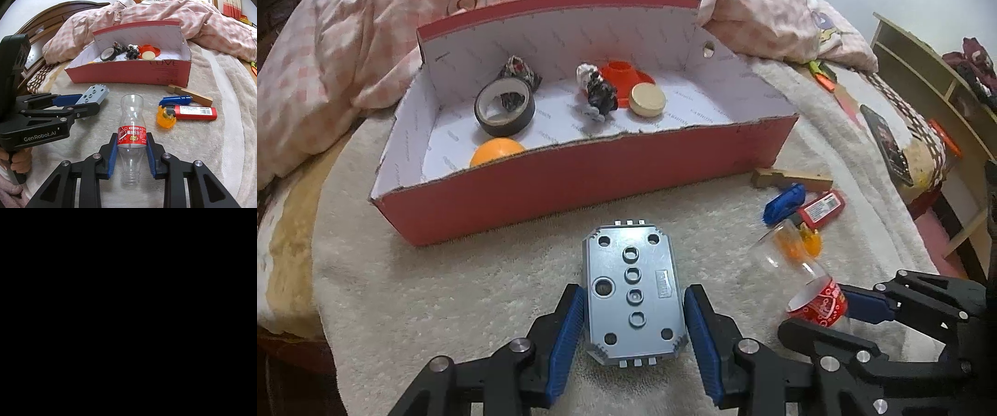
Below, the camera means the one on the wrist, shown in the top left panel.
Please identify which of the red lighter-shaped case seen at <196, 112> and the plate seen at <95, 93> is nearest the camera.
The red lighter-shaped case is nearer the lens.
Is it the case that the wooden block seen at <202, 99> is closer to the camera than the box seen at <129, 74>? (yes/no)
yes
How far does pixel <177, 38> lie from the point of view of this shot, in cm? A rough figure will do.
Close to 23 cm.
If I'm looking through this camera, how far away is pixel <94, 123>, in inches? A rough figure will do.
6 in, roughly.
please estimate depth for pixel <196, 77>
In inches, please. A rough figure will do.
Its depth is about 7 in.
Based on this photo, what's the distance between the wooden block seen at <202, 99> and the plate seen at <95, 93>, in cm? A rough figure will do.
Looks like 17 cm.
